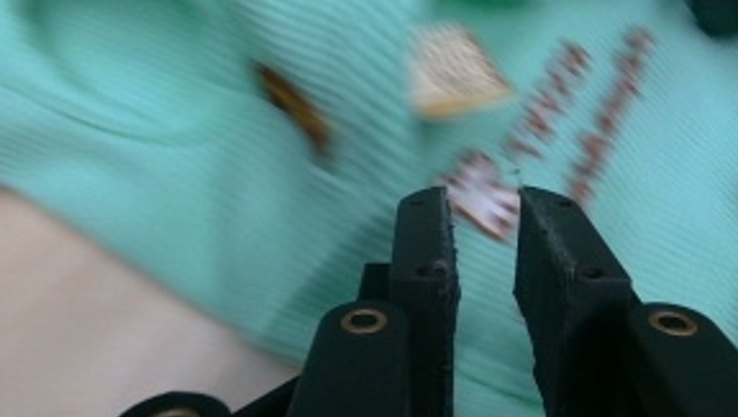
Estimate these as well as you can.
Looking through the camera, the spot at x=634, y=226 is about 5 inches away.
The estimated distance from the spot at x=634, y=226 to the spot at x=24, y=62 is 5 inches.
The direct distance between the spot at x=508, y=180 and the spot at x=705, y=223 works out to 2 inches.
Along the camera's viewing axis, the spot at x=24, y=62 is 5 inches out.
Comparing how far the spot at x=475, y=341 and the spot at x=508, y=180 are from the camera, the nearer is the spot at x=475, y=341.
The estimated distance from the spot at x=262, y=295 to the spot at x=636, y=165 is 4 inches.
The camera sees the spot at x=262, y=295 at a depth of 4 inches.
